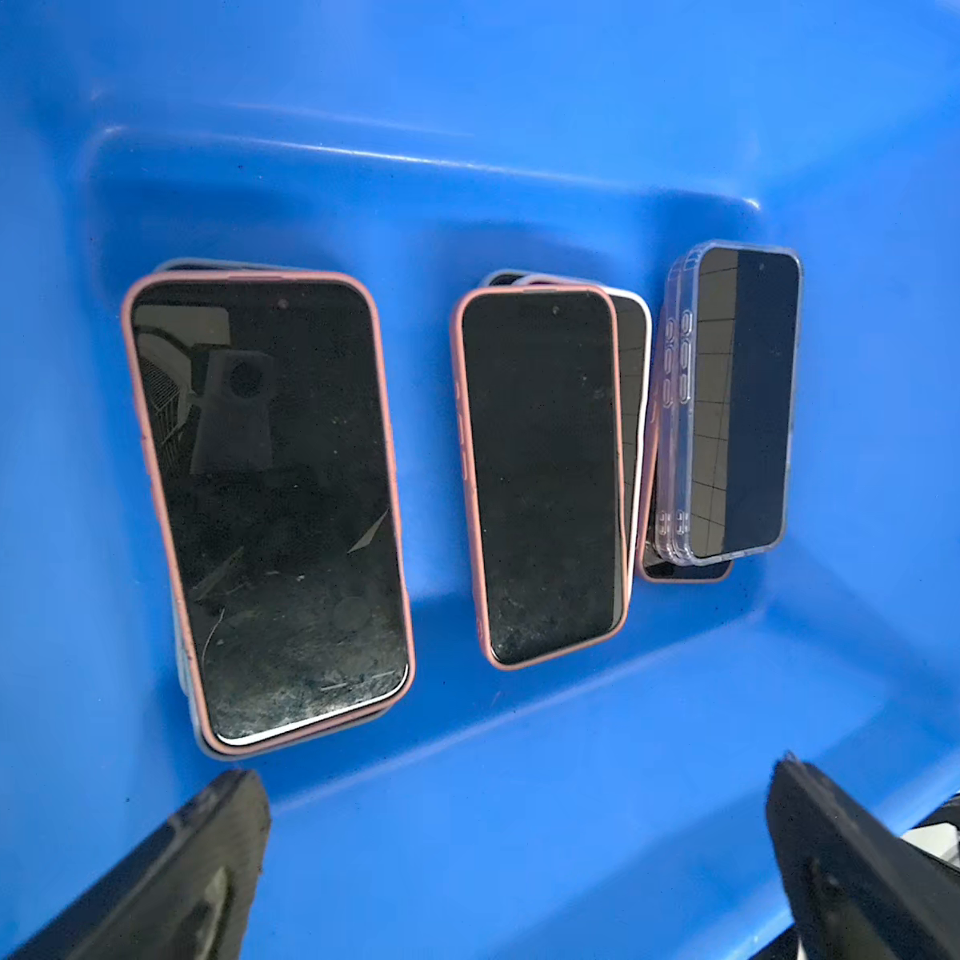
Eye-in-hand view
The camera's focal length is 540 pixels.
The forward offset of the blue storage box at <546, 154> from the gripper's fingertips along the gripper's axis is 21.0 cm.
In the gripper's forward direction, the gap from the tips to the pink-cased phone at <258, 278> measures 10.8 cm.
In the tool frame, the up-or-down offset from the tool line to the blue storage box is 10.1 cm up.
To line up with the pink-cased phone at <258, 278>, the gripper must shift left.
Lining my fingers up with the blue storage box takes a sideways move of 2.3 cm right.
